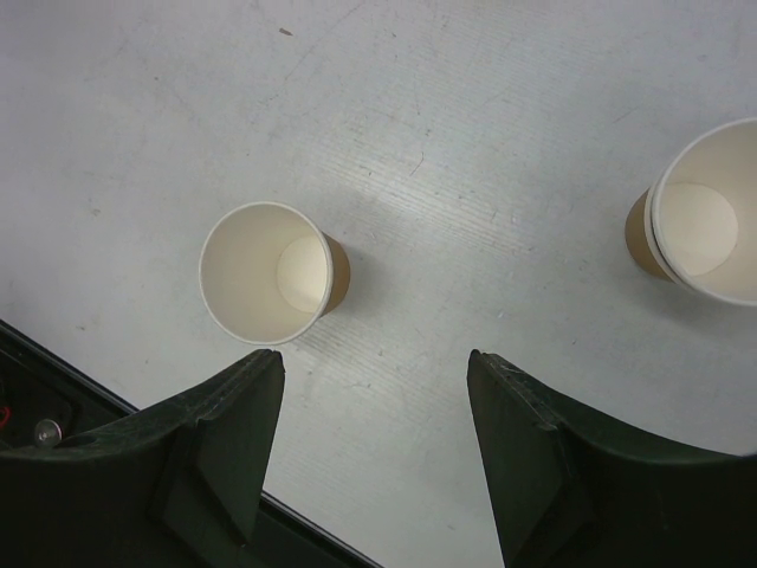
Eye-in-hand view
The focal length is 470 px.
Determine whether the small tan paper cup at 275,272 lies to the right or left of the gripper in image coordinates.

left

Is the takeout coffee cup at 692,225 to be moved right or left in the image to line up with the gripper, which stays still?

left

